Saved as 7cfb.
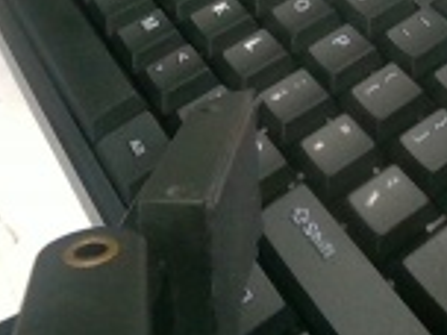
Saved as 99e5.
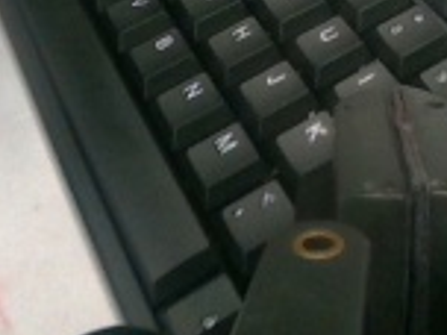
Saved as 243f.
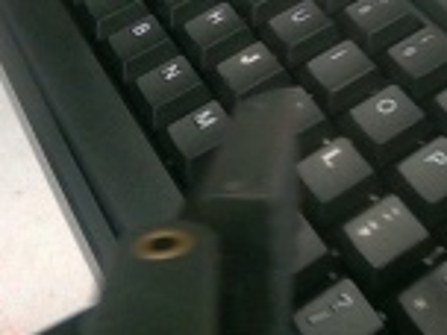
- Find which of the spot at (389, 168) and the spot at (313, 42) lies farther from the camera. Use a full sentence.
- Between the spot at (389, 168) and the spot at (313, 42), the object deeper in the scene is the spot at (313, 42).
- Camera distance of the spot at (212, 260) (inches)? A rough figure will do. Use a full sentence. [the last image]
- Seen from the camera, the spot at (212, 260) lies at a depth of 3 in.
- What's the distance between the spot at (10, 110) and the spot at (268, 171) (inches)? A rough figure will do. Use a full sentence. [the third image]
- The spot at (10, 110) and the spot at (268, 171) sit about 6 in from each other.
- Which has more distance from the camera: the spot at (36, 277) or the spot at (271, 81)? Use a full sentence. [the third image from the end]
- Depth comparison of the spot at (271, 81) and the spot at (36, 277): the farther is the spot at (271, 81).
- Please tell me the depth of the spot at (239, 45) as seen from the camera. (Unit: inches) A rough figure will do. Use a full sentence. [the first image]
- Seen from the camera, the spot at (239, 45) lies at a depth of 7 in.
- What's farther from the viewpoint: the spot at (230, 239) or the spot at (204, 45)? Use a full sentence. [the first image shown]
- Depth comparison of the spot at (230, 239) and the spot at (204, 45): the farther is the spot at (204, 45).
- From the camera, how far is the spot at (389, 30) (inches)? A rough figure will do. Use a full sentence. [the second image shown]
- Measured from the camera, the spot at (389, 30) is 6 in away.
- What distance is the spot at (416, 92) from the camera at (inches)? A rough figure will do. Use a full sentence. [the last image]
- Relative to the camera, the spot at (416, 92) sits at a depth of 6 in.
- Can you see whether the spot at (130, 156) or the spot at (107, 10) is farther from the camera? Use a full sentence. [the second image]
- For the spot at (130, 156) versus the spot at (107, 10), the deeper object is the spot at (107, 10).
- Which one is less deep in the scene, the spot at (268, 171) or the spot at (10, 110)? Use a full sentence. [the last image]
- Weighing the spot at (268, 171) against the spot at (10, 110) for camera distance, the nearer is the spot at (268, 171).
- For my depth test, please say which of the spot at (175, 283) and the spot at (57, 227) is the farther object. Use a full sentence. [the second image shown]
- When the spot at (175, 283) and the spot at (57, 227) are compared by camera distance, the farther is the spot at (57, 227).
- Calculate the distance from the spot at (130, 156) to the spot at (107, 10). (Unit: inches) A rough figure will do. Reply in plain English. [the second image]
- Straight-line distance, the spot at (130, 156) to the spot at (107, 10): 2 in.
